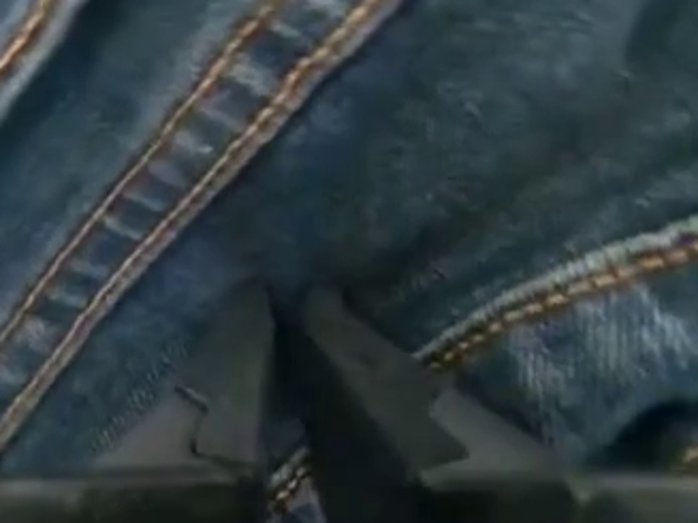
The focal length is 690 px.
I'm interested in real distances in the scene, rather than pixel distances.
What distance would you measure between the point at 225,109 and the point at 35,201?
3.4cm

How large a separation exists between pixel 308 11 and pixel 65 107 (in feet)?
0.129

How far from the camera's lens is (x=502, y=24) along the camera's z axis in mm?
101

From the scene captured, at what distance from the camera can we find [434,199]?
107mm

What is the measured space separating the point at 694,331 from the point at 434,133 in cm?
4.5

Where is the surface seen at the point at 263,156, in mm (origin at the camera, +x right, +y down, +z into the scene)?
(-13, -16, 103)

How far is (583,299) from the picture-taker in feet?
0.343

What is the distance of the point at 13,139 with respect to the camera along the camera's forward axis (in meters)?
0.099

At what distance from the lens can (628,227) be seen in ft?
0.344

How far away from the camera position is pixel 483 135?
4.11 inches

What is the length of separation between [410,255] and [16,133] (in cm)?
6.4

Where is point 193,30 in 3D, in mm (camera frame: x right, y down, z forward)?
(-23, -34, 98)

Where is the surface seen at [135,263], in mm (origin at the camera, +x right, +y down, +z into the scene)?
(-33, 0, 105)

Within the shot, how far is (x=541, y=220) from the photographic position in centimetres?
10.6

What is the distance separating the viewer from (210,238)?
0.105 m

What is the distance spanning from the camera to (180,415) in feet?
0.220

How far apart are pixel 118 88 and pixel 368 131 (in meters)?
0.038
